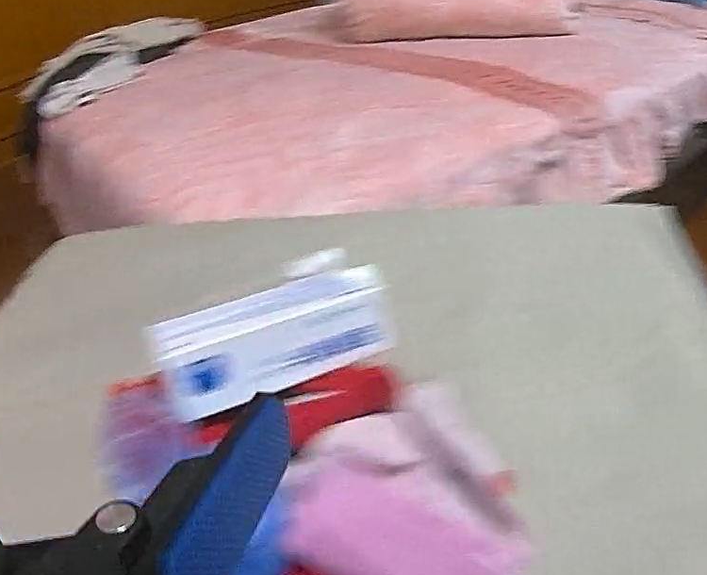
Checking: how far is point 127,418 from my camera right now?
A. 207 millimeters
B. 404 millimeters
A
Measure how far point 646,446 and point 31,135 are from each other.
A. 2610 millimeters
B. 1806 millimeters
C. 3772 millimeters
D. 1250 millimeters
B
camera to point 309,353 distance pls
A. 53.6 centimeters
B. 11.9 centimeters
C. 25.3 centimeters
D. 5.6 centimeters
C
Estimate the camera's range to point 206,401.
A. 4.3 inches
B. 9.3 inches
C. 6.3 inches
B
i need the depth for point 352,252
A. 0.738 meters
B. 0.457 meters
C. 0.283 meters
B
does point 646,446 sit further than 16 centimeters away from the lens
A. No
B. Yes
B
